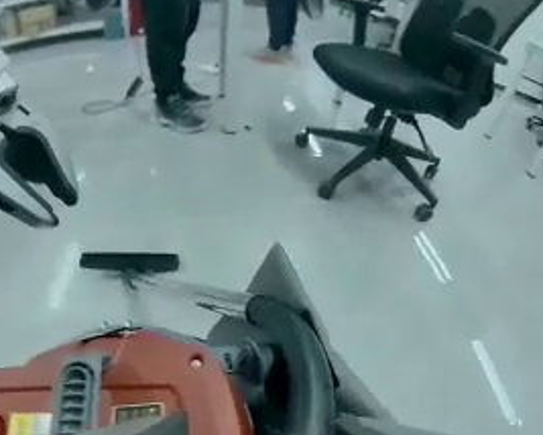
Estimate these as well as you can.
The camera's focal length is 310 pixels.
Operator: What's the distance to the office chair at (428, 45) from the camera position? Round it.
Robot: approximately 112 cm
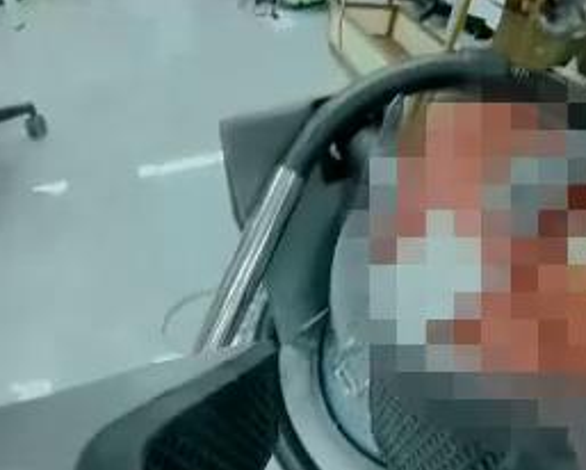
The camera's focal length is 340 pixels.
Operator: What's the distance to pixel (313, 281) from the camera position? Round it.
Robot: approximately 43 cm
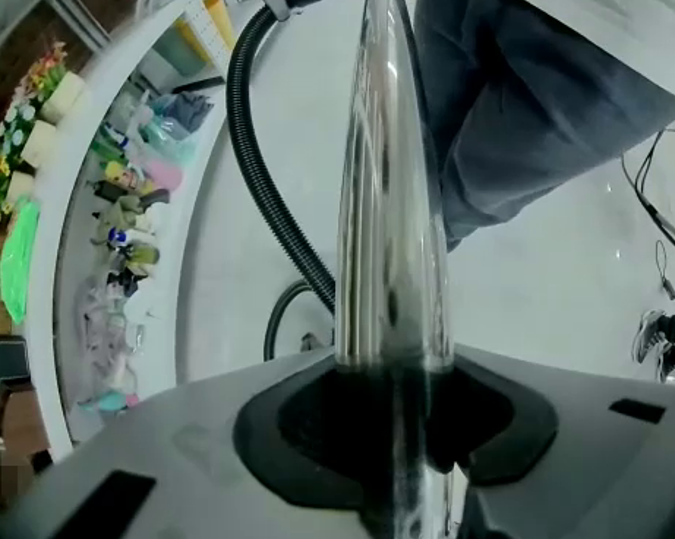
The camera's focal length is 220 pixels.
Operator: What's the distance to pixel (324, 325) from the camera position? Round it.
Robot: approximately 77 cm
